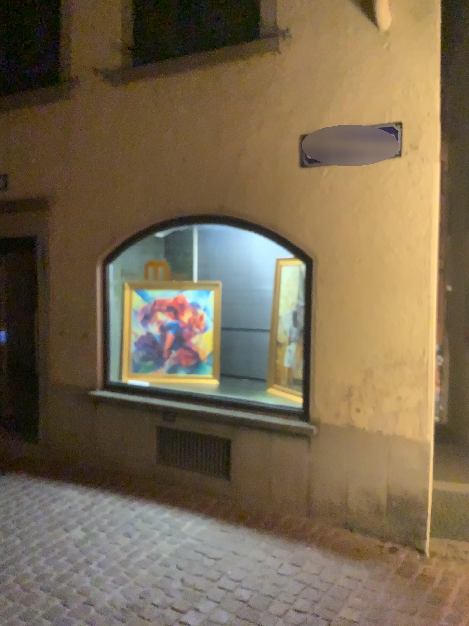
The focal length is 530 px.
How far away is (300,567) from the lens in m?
3.02

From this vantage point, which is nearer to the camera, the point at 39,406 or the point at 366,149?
the point at 366,149

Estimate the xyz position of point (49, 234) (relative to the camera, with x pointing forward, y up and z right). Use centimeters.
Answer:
(477, 64, -167)

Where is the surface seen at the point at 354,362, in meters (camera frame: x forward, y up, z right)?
(3.43, -0.36, 0.78)

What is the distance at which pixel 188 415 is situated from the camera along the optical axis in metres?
4.06

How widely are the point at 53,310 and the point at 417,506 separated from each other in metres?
3.39

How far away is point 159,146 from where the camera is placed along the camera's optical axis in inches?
163

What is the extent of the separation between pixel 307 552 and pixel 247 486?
0.78 metres

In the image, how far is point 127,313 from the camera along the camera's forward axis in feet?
15.8

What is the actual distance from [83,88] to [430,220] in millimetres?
3090

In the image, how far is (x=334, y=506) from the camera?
352 centimetres

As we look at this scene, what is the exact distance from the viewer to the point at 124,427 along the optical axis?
14.5 ft

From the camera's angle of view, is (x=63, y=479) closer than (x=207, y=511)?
No

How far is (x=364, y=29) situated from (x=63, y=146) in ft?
8.75

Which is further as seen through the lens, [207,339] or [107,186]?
[207,339]

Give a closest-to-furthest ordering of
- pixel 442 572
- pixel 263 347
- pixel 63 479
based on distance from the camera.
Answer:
pixel 442 572 → pixel 63 479 → pixel 263 347

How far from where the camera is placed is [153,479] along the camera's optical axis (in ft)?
13.7

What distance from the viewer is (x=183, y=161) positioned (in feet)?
13.2

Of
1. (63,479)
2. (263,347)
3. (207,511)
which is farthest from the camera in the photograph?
(263,347)

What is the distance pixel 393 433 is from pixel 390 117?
1.95 meters

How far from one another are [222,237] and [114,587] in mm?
3091

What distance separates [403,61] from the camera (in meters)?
3.21

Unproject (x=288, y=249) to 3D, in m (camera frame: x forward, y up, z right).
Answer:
(3.62, 0.39, 0.38)
